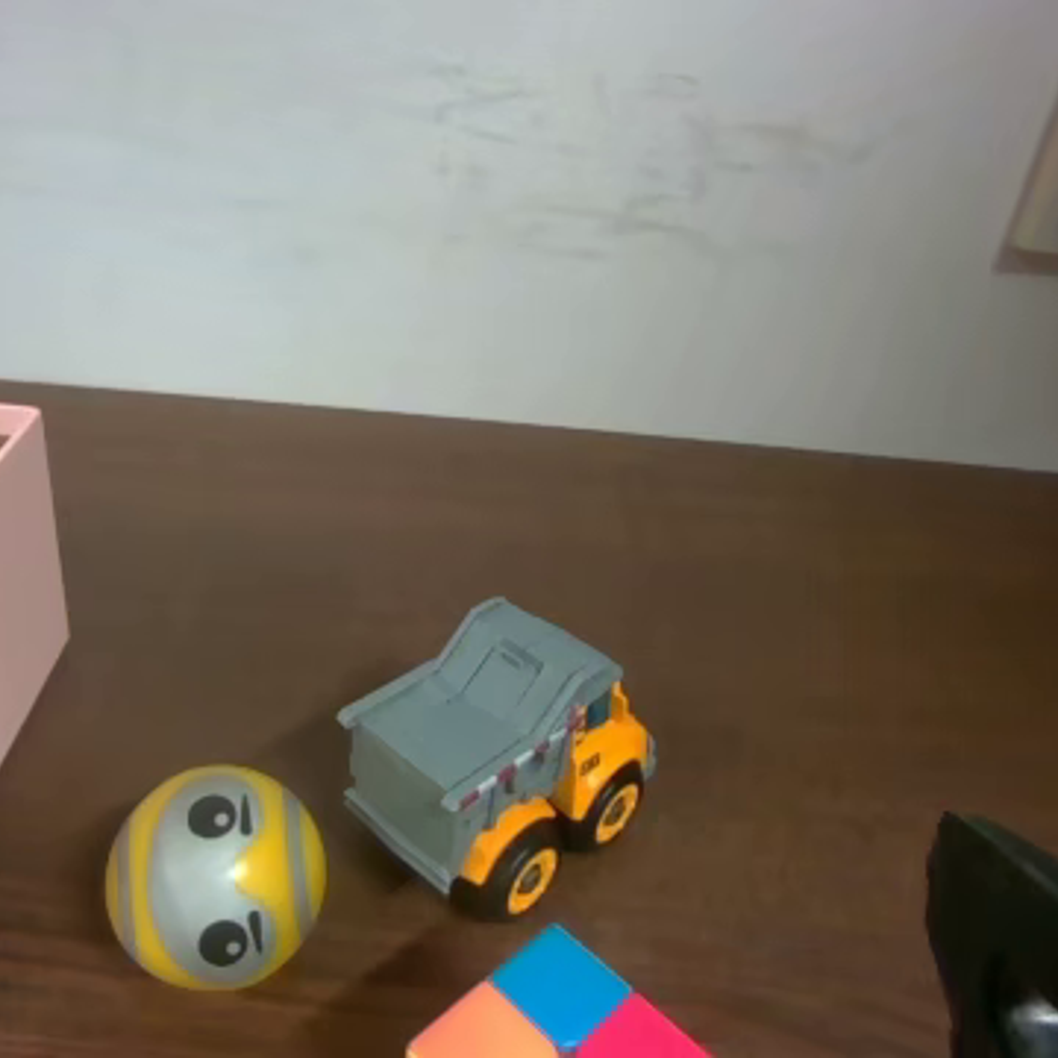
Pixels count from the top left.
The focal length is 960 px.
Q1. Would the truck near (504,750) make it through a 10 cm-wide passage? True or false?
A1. true

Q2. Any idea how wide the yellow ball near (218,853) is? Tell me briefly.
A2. Maybe 5.5 cm.

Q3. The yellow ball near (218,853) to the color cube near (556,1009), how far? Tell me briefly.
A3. The distance is about 8.8 cm.

